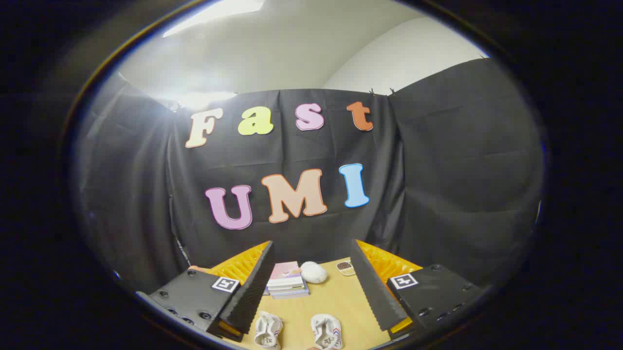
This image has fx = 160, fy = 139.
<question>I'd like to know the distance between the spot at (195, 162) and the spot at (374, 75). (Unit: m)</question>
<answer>2.054 meters</answer>
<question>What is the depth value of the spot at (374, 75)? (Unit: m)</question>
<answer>1.382 meters</answer>
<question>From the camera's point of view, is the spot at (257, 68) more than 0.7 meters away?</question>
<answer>yep</answer>
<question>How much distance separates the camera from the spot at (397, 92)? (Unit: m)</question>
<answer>1.043 meters</answer>
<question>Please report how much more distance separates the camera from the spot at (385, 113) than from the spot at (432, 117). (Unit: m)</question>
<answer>0.387 meters</answer>
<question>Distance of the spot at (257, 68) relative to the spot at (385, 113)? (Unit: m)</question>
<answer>2.158 meters</answer>
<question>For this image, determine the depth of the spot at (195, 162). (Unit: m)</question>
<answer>0.863 meters</answer>
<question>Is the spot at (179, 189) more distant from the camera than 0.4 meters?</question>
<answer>yep</answer>
